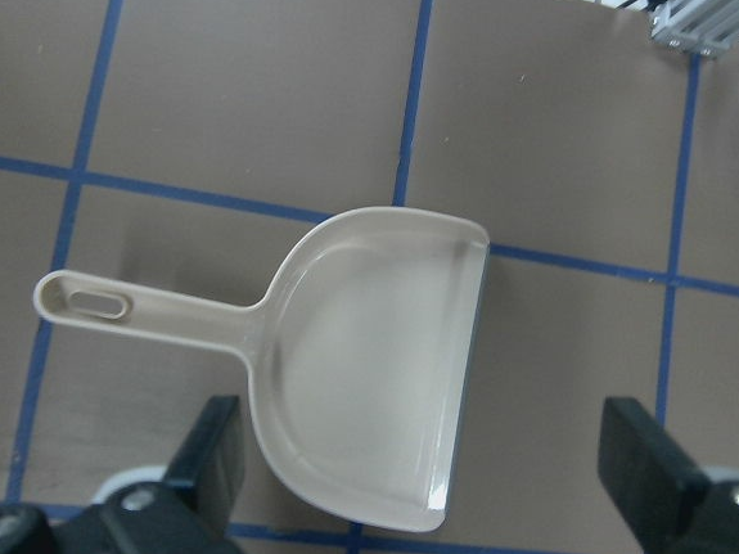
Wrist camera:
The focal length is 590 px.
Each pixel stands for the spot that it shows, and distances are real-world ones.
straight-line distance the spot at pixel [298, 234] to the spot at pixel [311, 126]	9.0 cm
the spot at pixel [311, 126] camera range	48.2 cm
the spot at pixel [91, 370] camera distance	42.4 cm
